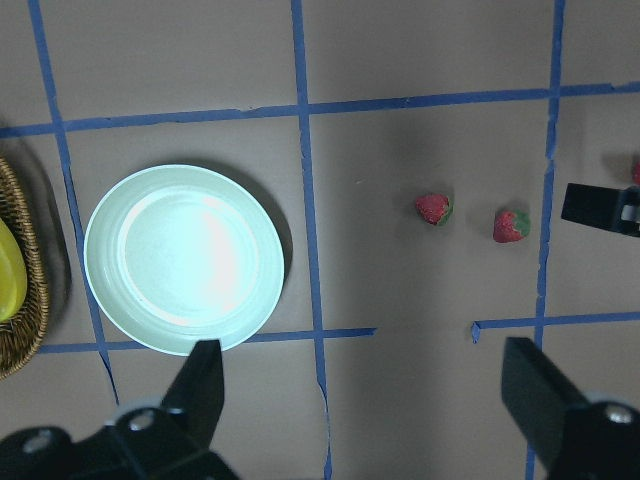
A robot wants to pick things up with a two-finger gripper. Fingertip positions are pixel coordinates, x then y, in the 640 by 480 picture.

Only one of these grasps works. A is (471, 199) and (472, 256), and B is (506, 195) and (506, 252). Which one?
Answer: B

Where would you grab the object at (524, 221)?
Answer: [[489, 249], [525, 201]]

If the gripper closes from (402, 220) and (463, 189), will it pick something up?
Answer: Yes

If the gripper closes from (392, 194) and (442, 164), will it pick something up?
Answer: No

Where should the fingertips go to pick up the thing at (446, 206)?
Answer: [[416, 225], [453, 189]]

